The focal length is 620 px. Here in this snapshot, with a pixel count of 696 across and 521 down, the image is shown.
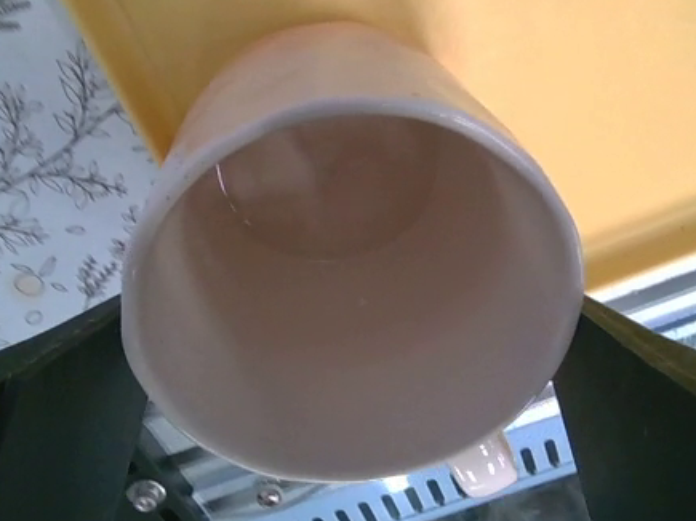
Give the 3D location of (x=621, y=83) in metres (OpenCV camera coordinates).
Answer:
(0.086, -0.055, 0.189)

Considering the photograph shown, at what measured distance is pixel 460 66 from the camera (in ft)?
0.599

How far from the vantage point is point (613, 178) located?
206 mm

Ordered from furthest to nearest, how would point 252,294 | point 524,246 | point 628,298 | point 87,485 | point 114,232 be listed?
point 628,298
point 114,232
point 252,294
point 524,246
point 87,485

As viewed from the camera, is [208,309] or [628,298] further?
[628,298]

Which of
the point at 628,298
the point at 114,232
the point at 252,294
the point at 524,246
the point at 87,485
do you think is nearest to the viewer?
the point at 87,485

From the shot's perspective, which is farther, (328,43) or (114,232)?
(114,232)

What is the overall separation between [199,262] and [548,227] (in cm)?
8.6

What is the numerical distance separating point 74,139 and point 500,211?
129mm

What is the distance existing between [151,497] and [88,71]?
0.569 feet

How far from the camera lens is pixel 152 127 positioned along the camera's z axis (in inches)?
7.01

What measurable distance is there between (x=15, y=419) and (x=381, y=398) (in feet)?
0.259

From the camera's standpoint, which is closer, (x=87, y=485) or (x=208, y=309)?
(x=87, y=485)

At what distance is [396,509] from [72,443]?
0.690ft

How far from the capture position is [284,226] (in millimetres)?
195

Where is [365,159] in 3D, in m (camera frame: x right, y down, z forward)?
(0.005, -0.031, 0.188)

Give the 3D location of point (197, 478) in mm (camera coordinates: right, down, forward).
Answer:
(-63, 92, 269)

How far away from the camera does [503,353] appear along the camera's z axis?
0.447 ft

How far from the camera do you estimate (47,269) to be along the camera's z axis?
0.691 ft

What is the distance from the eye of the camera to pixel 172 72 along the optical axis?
177mm

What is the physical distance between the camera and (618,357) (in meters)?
0.108

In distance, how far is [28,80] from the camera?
178mm

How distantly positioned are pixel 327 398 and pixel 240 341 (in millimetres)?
25
